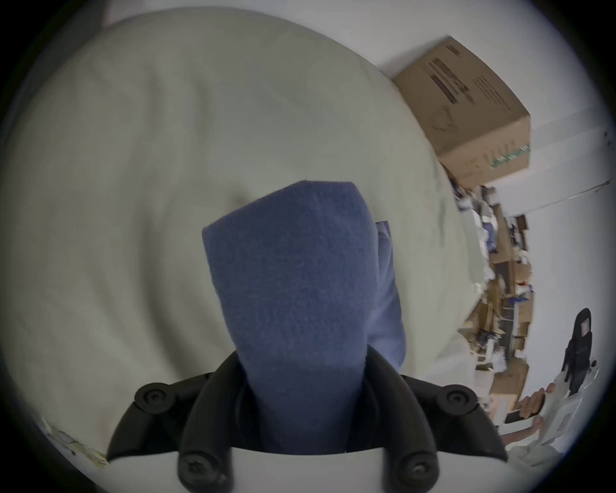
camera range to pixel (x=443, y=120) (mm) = 518
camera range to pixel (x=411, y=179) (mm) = 353
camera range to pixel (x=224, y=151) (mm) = 159
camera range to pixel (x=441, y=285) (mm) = 340
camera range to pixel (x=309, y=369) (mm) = 53
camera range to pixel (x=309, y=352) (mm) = 52
